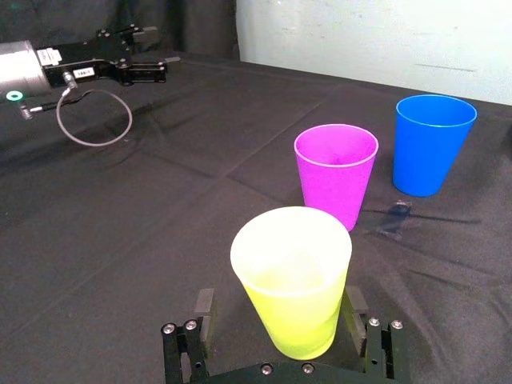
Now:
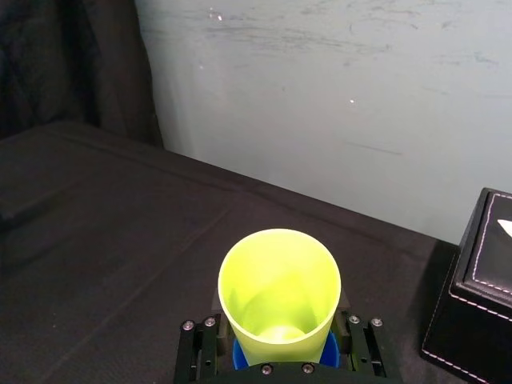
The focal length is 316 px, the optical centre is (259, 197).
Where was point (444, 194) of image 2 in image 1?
out of view
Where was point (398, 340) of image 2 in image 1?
[492, 157]
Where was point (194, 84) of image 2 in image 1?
[269, 20]
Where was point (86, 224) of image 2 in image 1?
[211, 105]
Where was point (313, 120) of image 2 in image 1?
[386, 45]
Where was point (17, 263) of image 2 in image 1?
[168, 126]
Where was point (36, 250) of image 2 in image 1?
[179, 119]
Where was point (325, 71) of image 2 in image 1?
out of view
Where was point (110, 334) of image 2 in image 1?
[261, 157]
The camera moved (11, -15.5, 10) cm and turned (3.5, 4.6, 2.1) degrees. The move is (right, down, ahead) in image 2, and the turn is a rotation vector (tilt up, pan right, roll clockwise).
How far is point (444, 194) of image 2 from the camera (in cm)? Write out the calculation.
In image 1: out of view, so can't triangulate
Depth ≈ 59.0 cm
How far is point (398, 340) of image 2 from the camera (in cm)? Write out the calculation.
In image 1: (492, 157)
Lens distortion: small
With the camera's turn undone = (492, 157) rotated by (-3.5, -4.6, -2.1) degrees = (452, 171)
Disparity in y = 171 − 340 = -169 px
Pixels from centre = 171 − 197 = -26 px
Depth = (focal length × move down − pixels from centre × move ahead) ÷ disparity = (316 × (-15.5) − (-26) × 10) ÷ (-169) = (-4898 − (-260)) ÷ (-169) = -4638 ÷ (-169) = 27.4 cm
